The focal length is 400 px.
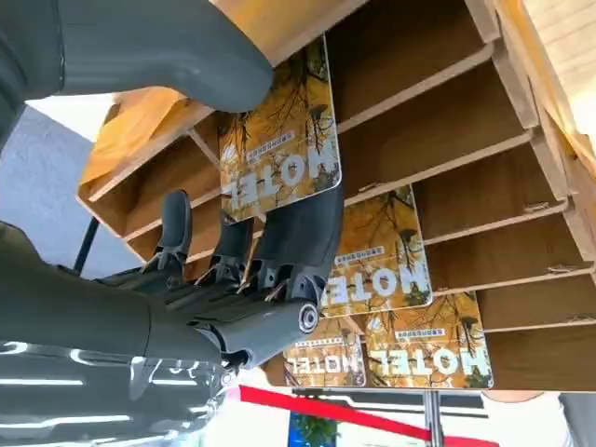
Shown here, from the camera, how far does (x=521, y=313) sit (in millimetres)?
169

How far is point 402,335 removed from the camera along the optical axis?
191 mm

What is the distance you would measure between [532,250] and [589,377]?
0.056m

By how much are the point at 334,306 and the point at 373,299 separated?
18mm

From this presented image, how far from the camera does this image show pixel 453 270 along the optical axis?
16.9 centimetres

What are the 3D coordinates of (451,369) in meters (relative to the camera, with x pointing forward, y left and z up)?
(0.175, -0.065, -0.062)

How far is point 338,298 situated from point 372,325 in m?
0.043

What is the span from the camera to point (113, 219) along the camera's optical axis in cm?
20.4

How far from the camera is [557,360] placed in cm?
17.3

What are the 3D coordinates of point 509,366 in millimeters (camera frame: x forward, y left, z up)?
(182, -93, -63)

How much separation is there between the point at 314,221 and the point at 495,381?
0.118m

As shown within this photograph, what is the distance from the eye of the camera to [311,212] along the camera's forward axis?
0.132 m

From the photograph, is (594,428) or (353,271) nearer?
(353,271)

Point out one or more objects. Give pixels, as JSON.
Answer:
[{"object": "card", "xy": [280, 140]}]

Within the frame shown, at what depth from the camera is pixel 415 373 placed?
184 mm

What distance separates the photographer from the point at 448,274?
0.558 ft
